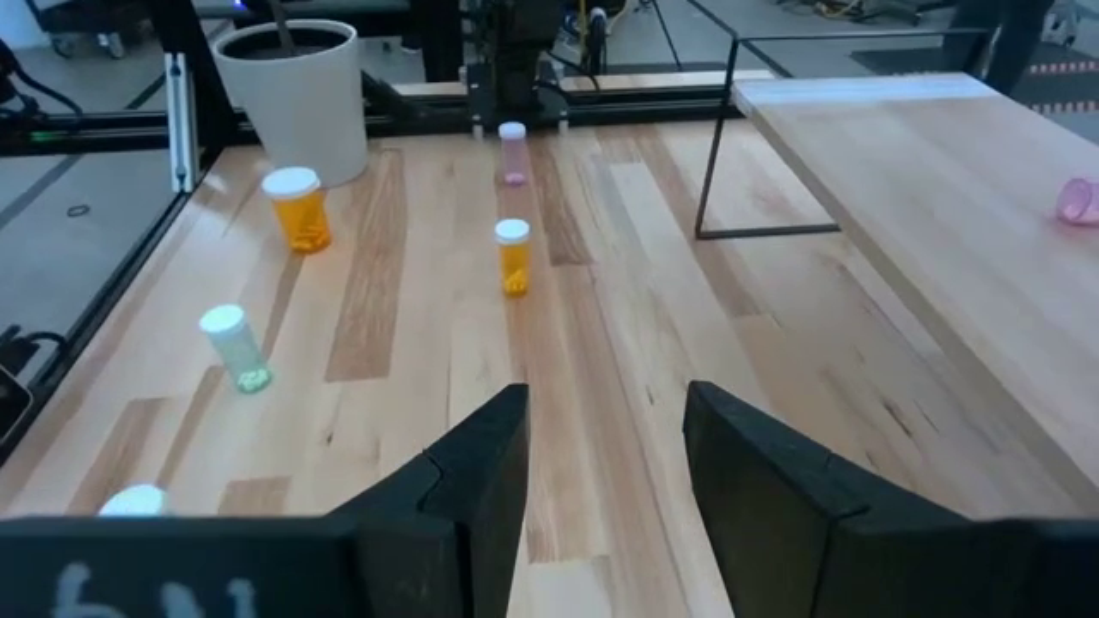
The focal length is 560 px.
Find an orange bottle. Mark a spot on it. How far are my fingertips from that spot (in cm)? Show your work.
Where the fingertips would meet: pixel (610, 407), depth ~ 10.9 cm
Orange bottle: pixel (292, 182), depth ~ 47.6 cm
Ahead = object depth - fingertip depth = 47.6 - 10.9 = 36.7 cm
Right of the fingertips ~ -23.7 cm
Down from the fingertips ~ -13.0 cm
Distance = sqrt(ahead**2 + right**2 + down**2) = sqrt(36.7**2 + (-23.7)**2 + (-13.0)**2) = 45.6 cm
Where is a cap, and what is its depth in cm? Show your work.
Position in the image: (139, 500)
Edges: (109, 500), (165, 500)
Apparent size = 165 - 109 = 56 px
Real size ~ 2.6 cm
Depth = focal length * real size / apparent size = 560 * 2.6 / 56 = 26.0 cm
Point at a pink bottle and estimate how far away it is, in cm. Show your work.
Position in the image: (512, 131)
Edges: (511, 122), (517, 185)
Apparent size = sqrt((517 - 511)**2 + (185 - 122)**2) = 63 px
Real size ~ 6.7 cm
Depth = focal length * real size / apparent size = 560 * 6.7 / 63 = 59.6 cm
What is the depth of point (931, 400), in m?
0.385
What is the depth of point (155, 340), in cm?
42.4
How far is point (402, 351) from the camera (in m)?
0.418
